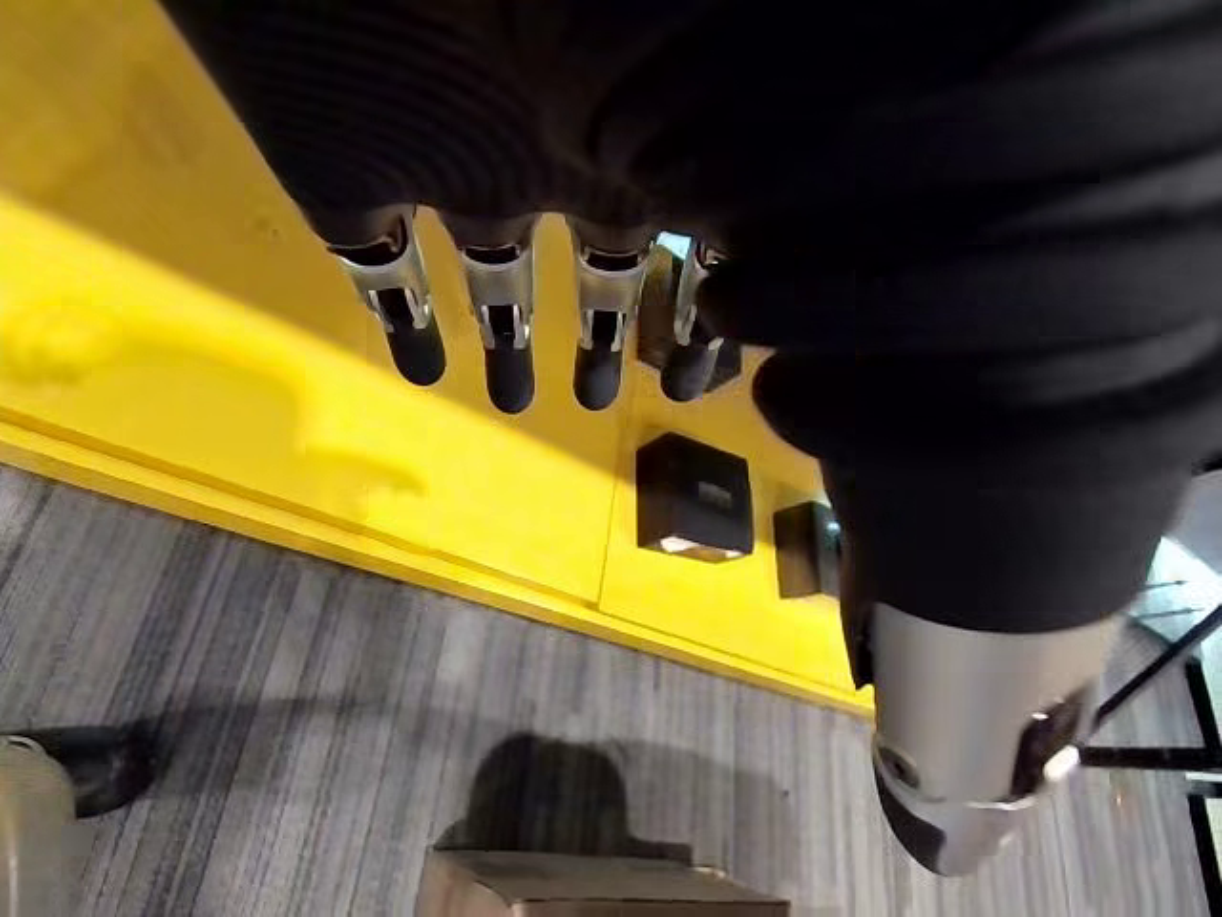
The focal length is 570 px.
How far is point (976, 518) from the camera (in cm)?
6.5
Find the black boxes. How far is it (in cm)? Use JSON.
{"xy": [695, 497], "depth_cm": 61.3}
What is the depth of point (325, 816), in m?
0.512
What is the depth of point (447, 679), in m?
0.602
